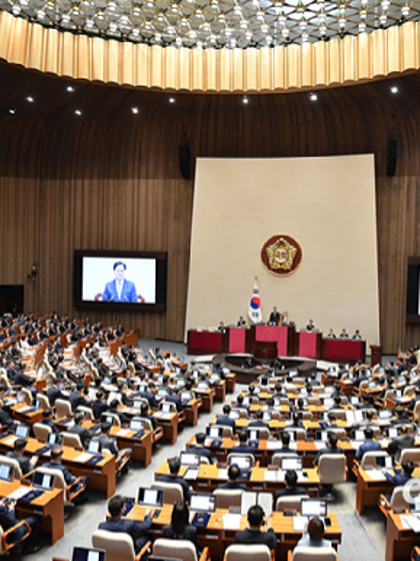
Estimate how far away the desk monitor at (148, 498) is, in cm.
550.0
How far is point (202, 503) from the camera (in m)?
5.332
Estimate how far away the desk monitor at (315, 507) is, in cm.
521.1
